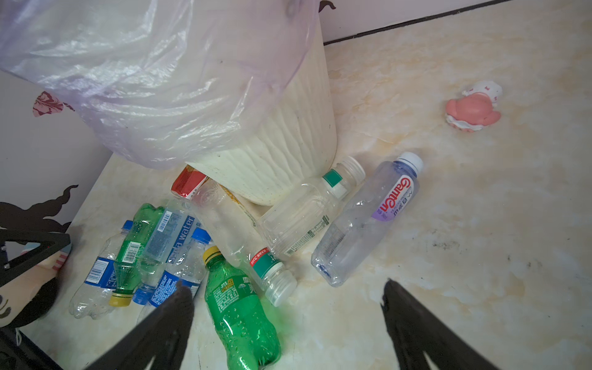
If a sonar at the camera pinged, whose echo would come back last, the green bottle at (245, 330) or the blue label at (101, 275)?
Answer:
the blue label
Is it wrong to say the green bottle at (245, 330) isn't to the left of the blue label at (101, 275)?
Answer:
no
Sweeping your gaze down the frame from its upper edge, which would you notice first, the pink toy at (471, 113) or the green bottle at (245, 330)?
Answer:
the pink toy
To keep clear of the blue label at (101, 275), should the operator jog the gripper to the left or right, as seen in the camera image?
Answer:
right
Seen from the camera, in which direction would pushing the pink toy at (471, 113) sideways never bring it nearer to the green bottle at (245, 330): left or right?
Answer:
right
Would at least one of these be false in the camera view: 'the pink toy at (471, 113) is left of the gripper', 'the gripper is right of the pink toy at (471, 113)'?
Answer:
yes
